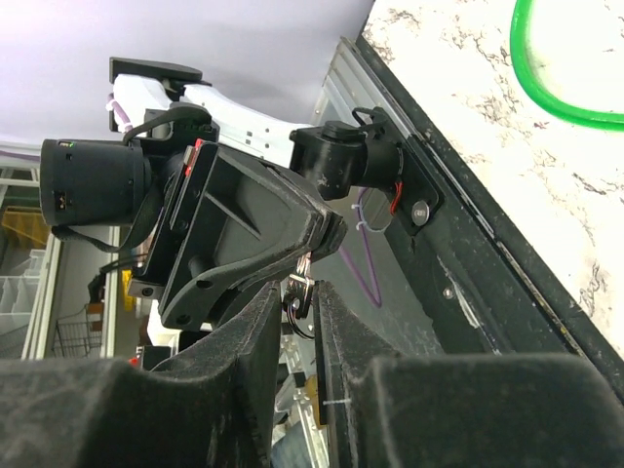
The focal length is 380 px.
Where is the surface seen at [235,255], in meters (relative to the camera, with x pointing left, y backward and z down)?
(0.037, -0.180, 0.009)

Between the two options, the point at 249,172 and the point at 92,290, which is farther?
the point at 92,290

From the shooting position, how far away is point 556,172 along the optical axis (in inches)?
12.59

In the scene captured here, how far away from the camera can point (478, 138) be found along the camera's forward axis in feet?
1.293

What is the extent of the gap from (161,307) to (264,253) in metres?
0.087

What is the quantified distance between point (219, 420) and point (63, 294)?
98.43 inches

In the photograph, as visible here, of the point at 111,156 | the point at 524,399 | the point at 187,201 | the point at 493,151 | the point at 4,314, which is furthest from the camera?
the point at 4,314

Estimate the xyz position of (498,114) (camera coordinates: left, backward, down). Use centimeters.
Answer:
(-18.0, -37.2, -12.0)

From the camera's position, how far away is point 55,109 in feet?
2.029

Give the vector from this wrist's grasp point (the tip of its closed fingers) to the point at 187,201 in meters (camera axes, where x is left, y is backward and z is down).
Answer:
(0.058, -0.043, -0.037)

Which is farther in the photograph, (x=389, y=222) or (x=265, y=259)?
(x=389, y=222)

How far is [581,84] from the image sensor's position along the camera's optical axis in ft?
0.989

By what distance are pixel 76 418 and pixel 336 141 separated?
417mm

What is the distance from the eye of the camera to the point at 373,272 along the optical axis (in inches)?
21.96

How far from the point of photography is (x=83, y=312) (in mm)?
2105

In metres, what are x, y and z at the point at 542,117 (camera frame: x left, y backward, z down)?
(-0.199, -0.331, -0.105)

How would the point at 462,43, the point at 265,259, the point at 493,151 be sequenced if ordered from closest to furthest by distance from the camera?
the point at 265,259 → the point at 493,151 → the point at 462,43

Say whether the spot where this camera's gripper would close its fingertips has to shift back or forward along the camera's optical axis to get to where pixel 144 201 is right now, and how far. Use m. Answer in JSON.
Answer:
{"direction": "forward", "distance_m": 0.110}

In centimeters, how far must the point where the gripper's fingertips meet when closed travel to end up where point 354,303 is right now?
47.0

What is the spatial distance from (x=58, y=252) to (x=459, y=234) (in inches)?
93.49

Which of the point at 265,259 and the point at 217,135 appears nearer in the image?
the point at 265,259

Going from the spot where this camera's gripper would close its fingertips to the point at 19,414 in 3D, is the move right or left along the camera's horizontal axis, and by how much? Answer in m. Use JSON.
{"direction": "left", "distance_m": 0.019}

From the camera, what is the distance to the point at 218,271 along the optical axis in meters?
0.173

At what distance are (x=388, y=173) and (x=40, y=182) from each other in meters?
0.366

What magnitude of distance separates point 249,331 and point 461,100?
1.334ft

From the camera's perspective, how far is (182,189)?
193mm

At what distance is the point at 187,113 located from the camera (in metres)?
0.316
